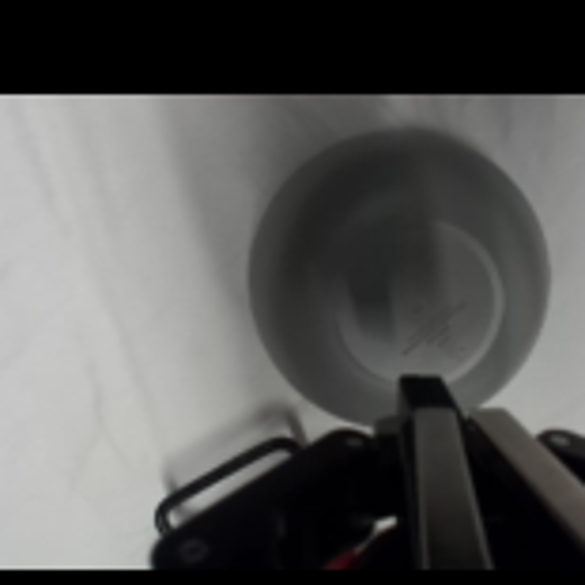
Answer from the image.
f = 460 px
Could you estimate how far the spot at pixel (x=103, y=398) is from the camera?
about 294 mm
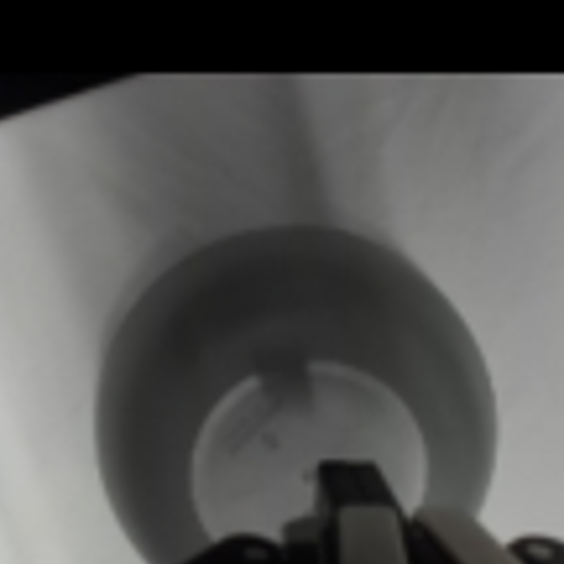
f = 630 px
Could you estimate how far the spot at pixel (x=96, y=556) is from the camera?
about 272 mm
